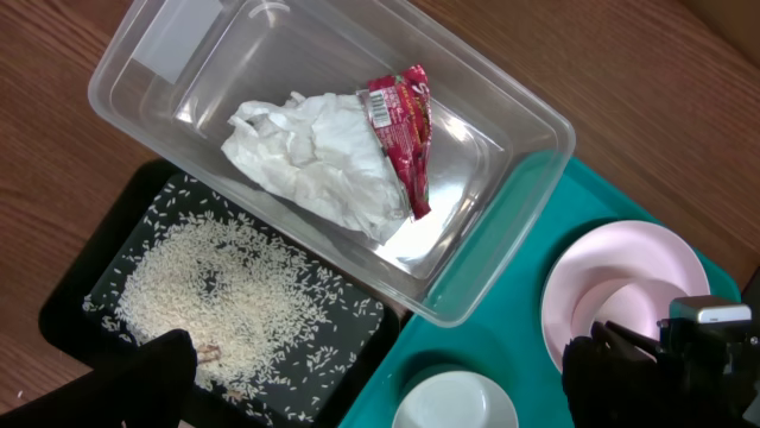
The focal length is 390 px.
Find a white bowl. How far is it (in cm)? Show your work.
Pixel: (457, 400)
Edges: (403, 399), (510, 399)
Span in pixels = 510 − 403 = 107 px
Physical span ≈ 10.6 cm
Depth = focal length × physical span / span in pixels = 390 × 10.6 / 107 = 38.6 cm
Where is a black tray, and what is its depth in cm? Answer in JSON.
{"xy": [75, 333], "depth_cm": 35.6}
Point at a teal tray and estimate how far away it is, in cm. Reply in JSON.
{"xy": [494, 345], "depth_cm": 40.2}
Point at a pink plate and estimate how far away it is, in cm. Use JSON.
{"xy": [629, 250], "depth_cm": 40.1}
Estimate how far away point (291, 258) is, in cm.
37.7
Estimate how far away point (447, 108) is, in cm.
38.3
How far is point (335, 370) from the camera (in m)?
0.387
